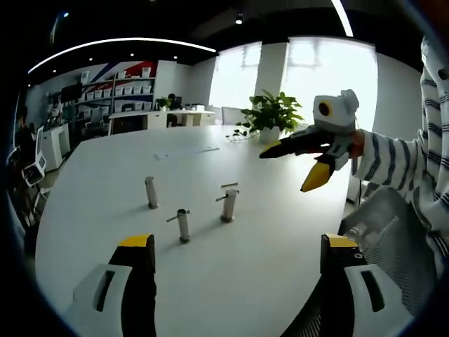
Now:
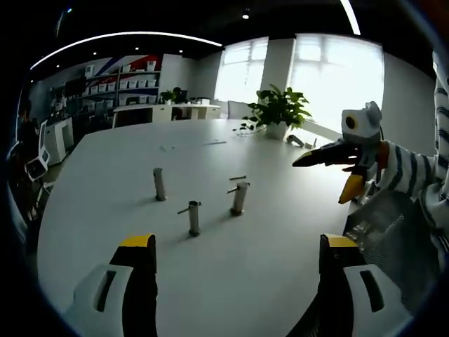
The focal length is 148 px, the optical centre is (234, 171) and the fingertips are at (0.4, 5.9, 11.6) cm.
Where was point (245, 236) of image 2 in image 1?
[237, 242]
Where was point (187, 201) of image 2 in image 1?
[176, 209]
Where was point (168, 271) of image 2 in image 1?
[160, 276]
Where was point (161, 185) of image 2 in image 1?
[153, 194]
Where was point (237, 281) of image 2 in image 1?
[227, 286]
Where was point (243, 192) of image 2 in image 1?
[232, 199]
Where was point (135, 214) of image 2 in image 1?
[128, 221]
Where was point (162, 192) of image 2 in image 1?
[154, 200]
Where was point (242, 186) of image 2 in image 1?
[231, 194]
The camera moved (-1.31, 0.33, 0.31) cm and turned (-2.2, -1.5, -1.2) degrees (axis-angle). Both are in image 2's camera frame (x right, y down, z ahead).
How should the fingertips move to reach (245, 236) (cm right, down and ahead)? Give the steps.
In image 1: (237, 242)
Lens distortion: small
Without the rotation = (237, 242) rotated by (2.2, 1.5, 1.2) degrees = (239, 235)
Shift in x = 239 - 245 = -6 px, too small to triangulate
Depth by eye ~ 23.4 cm
Right of the camera ~ 1.9 cm
Down from the camera ~ 11.0 cm
Offset = (right, down, depth) - fingertips = (1.9, 11.0, 23.4) - (0.4, 5.9, 11.6) = (1.5, 5.1, 11.8) cm
Would the fingertips close on that exact spot? no
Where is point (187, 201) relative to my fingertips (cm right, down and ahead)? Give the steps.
In image 1: (176, 209)
Lens distortion: small
Without the rotation = (176, 209) rotated by (2.2, 1.5, 1.2) degrees = (180, 202)
Shift in x = 180 - 187 = -7 px, too small to triangulate
Depth by eye ~ 28.9 cm
Right of the camera ~ -9.6 cm
Down from the camera ~ 6.1 cm
Offset = (right, down, depth) - fingertips = (-9.6, 6.1, 28.9) - (0.4, 5.9, 11.6) = (-10.0, 0.2, 17.3) cm
Would the fingertips close on that exact spot? no
